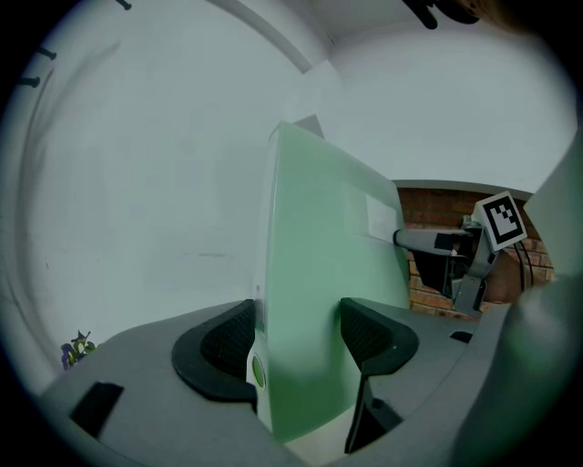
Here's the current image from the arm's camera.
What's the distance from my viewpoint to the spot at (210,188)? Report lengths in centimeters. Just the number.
34.7
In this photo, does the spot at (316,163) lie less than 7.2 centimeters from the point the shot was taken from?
no
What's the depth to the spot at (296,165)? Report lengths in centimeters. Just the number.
10.5
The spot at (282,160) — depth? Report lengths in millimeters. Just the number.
101
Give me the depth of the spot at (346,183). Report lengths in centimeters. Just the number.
12.2
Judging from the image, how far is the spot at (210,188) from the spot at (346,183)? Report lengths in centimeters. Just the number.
37.4
